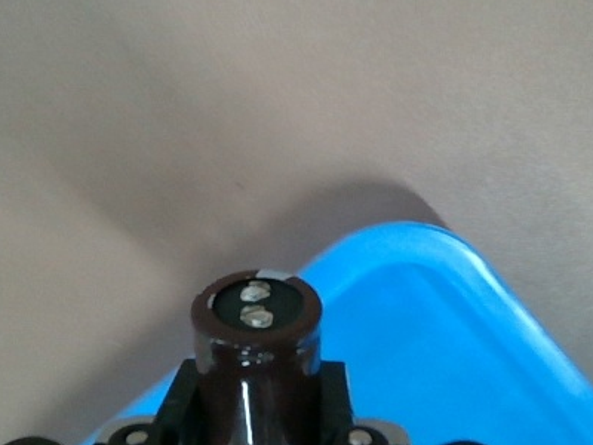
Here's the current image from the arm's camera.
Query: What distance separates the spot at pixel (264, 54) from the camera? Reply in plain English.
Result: From the viewpoint of this photo, the spot at pixel (264, 54) is 21.1 cm away.
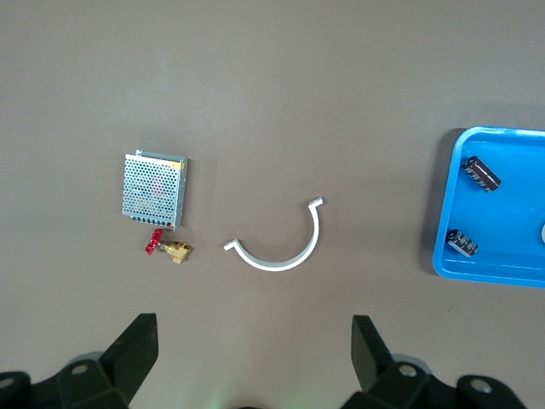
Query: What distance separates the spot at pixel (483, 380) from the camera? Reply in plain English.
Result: From the viewpoint of this photo, the spot at pixel (483, 380) is 9.6 cm away.
